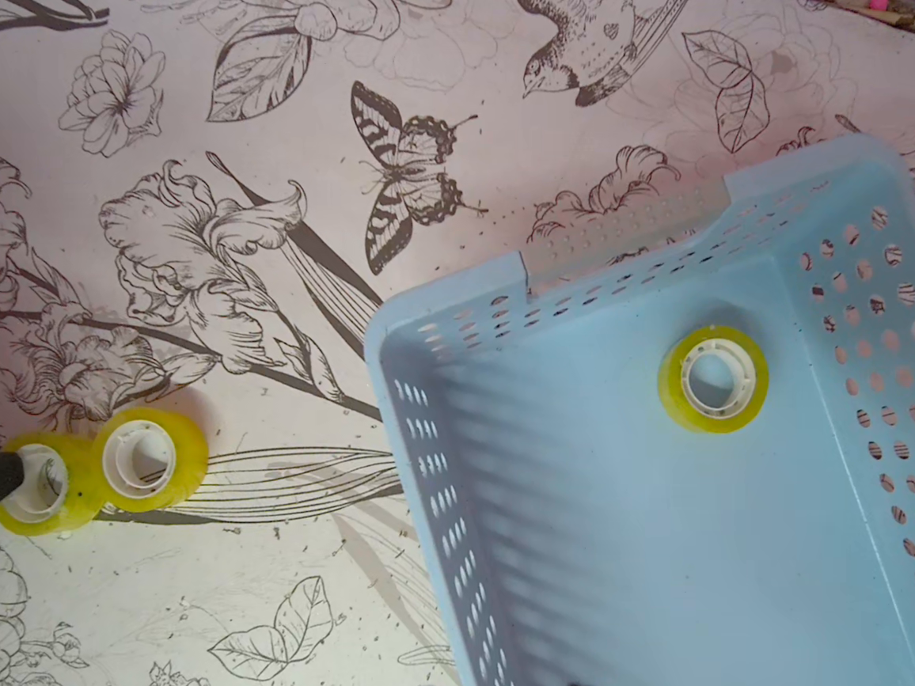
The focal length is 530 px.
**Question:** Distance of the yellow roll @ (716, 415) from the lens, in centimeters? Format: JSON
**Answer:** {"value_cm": 25.8}

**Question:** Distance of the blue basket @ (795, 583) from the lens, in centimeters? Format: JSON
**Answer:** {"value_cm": 27.0}

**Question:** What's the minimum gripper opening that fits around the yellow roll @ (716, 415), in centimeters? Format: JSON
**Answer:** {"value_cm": 5.2}

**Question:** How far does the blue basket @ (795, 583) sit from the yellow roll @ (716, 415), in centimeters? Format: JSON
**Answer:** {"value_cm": 9.2}

